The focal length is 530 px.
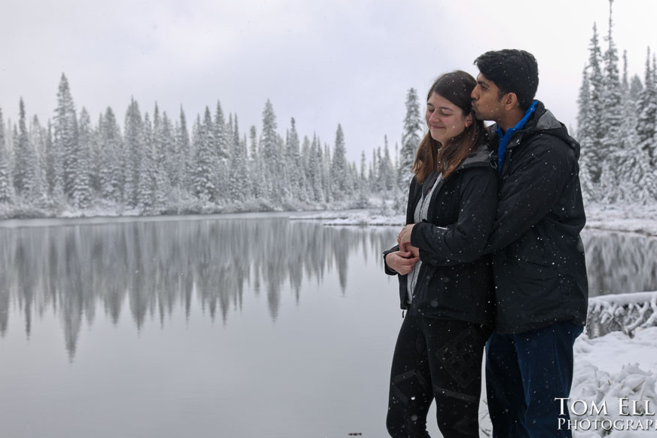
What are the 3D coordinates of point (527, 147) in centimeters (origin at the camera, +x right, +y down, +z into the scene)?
(87, -31, 228)

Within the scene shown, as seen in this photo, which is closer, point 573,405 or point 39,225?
point 573,405

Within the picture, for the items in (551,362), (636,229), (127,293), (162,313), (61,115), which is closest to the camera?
(551,362)

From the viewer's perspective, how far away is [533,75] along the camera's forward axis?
238cm

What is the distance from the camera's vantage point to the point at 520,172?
223cm

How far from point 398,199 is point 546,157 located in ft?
149

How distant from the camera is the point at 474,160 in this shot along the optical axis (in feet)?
7.61

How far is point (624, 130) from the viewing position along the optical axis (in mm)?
37542

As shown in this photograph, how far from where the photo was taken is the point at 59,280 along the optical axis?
15.0 metres

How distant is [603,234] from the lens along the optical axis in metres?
24.7

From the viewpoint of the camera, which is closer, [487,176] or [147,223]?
[487,176]

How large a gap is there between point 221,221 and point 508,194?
4701cm

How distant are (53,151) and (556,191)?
7739 cm

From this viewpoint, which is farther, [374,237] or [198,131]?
[198,131]

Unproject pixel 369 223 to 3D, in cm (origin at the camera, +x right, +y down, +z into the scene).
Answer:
(314, 34, 4020)

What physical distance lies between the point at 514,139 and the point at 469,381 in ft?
3.57

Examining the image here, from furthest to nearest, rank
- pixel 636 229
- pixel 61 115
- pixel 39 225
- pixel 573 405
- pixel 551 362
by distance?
pixel 61 115, pixel 39 225, pixel 636 229, pixel 573 405, pixel 551 362

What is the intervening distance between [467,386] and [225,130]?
7623 centimetres

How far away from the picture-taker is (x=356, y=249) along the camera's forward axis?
73.4 feet

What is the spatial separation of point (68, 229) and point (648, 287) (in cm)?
3698

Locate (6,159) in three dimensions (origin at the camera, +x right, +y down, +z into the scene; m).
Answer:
(-38.25, -7.09, 63.50)

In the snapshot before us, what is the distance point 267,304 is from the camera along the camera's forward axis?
11604mm

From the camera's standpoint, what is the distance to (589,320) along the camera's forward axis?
7.78m
